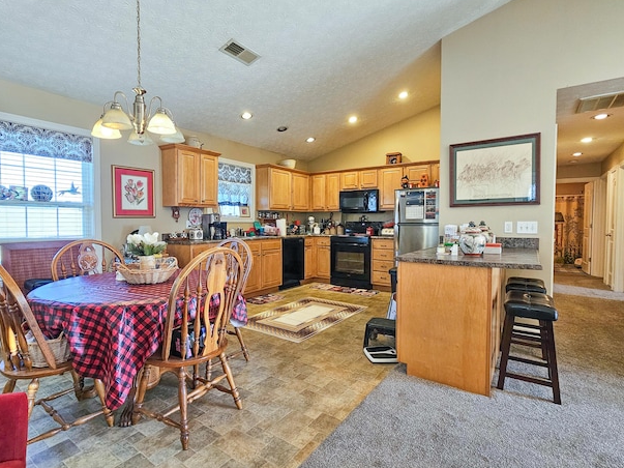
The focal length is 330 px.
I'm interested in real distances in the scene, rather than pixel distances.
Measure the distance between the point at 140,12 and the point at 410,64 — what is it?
300cm

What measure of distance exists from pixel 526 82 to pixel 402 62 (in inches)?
57.4

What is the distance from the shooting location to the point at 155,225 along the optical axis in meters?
4.32

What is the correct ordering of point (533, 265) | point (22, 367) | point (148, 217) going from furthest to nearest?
point (148, 217) > point (533, 265) > point (22, 367)

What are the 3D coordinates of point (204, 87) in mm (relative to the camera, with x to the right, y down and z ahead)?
(-1234, -1680, 3727)

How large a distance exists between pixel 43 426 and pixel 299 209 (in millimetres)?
4977

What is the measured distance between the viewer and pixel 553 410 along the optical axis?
6.60 ft

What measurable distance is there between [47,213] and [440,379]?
4.04 metres

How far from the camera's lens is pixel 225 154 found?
526 centimetres

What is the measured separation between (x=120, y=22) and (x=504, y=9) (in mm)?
3456

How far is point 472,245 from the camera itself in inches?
95.9

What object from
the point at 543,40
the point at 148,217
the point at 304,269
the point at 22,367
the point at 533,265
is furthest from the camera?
the point at 304,269

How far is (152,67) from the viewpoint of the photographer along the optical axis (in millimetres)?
3217

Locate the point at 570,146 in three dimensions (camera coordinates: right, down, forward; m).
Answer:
(4.27, -1.45, 5.43)

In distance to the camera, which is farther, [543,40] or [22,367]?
[543,40]

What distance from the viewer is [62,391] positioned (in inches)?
82.2

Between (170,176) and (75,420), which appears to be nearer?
(75,420)

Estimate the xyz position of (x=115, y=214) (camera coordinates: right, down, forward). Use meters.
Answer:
(-2.34, -0.23, 3.89)

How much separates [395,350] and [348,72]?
321cm

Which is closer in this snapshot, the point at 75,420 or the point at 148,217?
the point at 75,420

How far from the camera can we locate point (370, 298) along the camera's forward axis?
4.93 m

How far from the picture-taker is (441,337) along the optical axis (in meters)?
2.31

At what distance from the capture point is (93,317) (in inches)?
63.1
